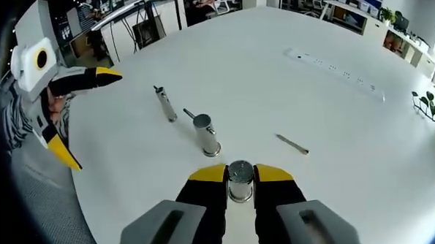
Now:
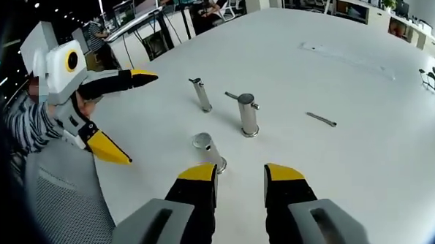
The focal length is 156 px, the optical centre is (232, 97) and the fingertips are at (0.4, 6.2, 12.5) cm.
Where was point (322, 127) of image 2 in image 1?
[291, 154]
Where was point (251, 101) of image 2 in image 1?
[207, 125]
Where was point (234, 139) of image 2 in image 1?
[193, 156]
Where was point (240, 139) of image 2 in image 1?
[200, 157]
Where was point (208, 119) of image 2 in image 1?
[172, 130]
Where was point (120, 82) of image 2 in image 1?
[86, 80]
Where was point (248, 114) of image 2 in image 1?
[205, 136]
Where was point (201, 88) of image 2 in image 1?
[163, 98]
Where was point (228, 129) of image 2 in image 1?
[189, 145]
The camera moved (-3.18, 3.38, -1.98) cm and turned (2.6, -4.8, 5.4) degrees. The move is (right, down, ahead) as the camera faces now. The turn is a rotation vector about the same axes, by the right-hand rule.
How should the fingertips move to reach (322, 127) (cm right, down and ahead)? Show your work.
Match in image 1: (291, 154)
Lens distortion: noticeable, but triangulation still works here
With the camera's turn undone = (291, 154) rotated by (-2.6, 4.8, -5.4) degrees = (313, 158)
Shift in y = 158 - 127 = 31 px
Pixels from centre = 158 - 97 = 61 px
Depth = (focal length · move down - pixels from centre · move ahead) / shift = (156 · 3.38 - 61 · (-1.98)) / 31 = (527.28 - (-120.78)) / 31 = 648.06 / 31 = 20.9 cm
Right of the camera ≈ 13.9 cm
Down from the camera ≈ 4.8 cm
Offset = (right, down, depth) - fingertips = (13.9, 4.8, 20.9) - (0.4, 6.2, 12.5) = (13.5, -1.4, 8.4) cm
Between the fingers? no
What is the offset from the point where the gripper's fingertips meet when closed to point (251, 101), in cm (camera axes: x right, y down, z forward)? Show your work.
Match in image 1: (207, 125)
Lens distortion: small
With the camera's turn undone = (207, 125) rotated by (-2.6, 4.8, -5.4) degrees = (223, 134)
Shift in y = 134 - 101 = 33 px
Pixels from centre = 134 - 97 = 37 px
Depth = (focal length · move down - pixels from centre · move ahead) / shift = (156 · 3.38 - 37 · (-1.98)) / 33 = (527.28 - (-73.26)) / 33 = 600.54 / 33 = 18.2 cm
Right of the camera = (x - centre x) · depth / focal length = (251 - 232) · 18.2 / 156 = 2.2 cm
Down from the camera = (y - centre y) · depth / focal length = (101 - 97) · 18.2 / 156 = 0.5 cm
Offset = (right, down, depth) - fingertips = (2.2, 0.5, 18.2) - (0.4, 6.2, 12.5) = (1.8, -5.7, 5.7) cm
Between the fingers? no
